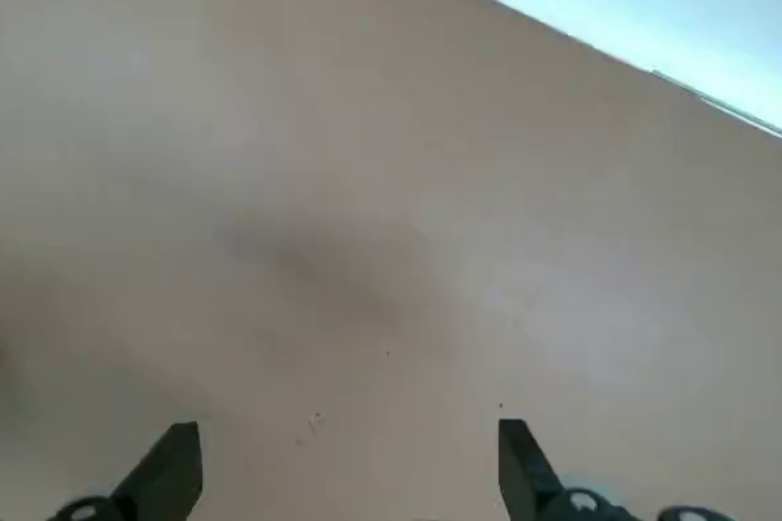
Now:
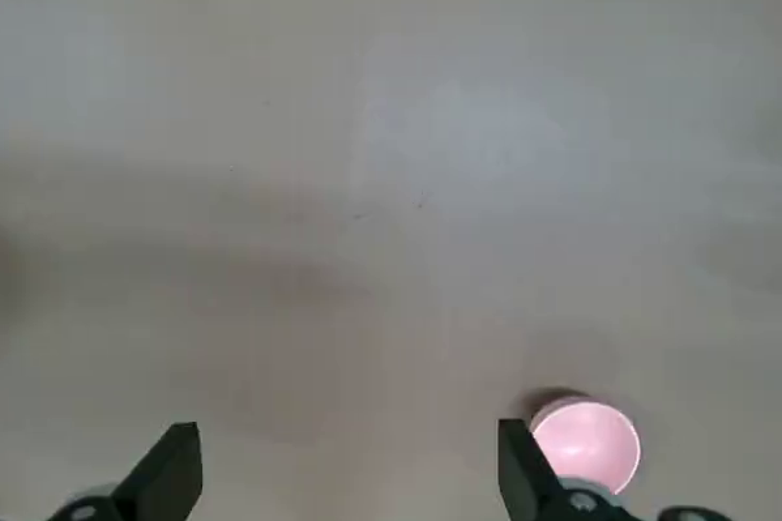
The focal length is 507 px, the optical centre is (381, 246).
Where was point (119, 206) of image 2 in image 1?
[163, 403]
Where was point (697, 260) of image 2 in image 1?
out of view
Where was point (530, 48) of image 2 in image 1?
[713, 392]
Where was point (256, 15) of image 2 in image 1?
[396, 249]
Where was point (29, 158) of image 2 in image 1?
[88, 315]
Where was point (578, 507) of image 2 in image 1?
on the gripper
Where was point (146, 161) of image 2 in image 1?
[213, 364]
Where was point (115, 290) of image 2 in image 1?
hidden
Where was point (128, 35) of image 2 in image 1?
[246, 224]
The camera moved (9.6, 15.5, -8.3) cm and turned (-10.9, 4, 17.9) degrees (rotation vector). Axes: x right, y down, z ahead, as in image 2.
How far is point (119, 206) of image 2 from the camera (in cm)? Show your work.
In image 1: (163, 403)
Lens distortion: small
Without the rotation = (163, 403) rotated by (10.9, -4, -17.9) degrees = (176, 369)
Disparity in y = 369 − 206 = 163 px
Pixels from centre = 369 − 246 = 123 px
Depth = (focal length × move down − pixels from centre × move ahead) / disparity = (507 × 15.5 − 123 × (-8.3)) / 163 = (7858.5 − (-1020.9)) / 163 = 8879.4 / 163 = 54.5 cm
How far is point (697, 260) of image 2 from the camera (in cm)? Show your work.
In image 1: out of view, so can't triangulate
Estimated depth ≈ 53.9 cm
